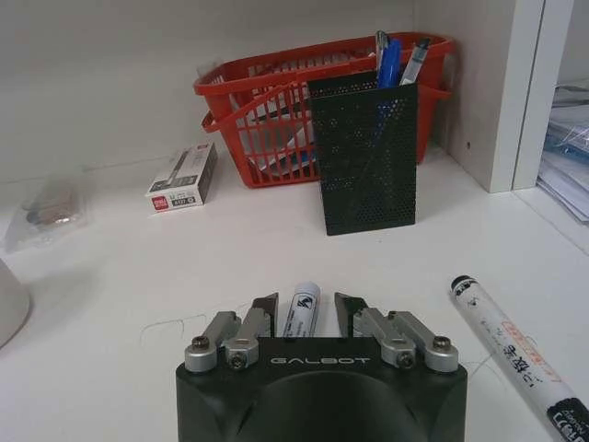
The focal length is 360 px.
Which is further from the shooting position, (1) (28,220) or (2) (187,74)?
(2) (187,74)

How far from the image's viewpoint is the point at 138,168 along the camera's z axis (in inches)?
20.46

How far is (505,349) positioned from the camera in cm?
17.1

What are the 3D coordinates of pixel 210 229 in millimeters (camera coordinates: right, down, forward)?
(-75, 6, 335)

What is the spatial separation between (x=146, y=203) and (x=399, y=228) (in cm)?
28.0

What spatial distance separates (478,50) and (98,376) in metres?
0.364

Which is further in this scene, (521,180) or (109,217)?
(109,217)

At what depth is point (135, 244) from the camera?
33.4 centimetres

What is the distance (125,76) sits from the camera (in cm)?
48.4

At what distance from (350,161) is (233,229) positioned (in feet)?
0.415

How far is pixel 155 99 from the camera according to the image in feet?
1.639

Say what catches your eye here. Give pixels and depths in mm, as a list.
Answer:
- small box (181, 176): 400 mm
- holder (368, 157): 261 mm
- dark cap (460, 279): 208 mm
- red basket (277, 111): 330 mm

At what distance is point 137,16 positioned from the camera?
0.447 meters

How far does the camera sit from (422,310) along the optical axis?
0.211 metres

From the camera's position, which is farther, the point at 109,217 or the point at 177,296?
the point at 109,217

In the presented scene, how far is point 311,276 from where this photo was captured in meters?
0.254

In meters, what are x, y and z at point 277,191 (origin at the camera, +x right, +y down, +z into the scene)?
(-0.014, -0.034, 0.382)

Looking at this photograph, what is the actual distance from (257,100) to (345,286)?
180 mm
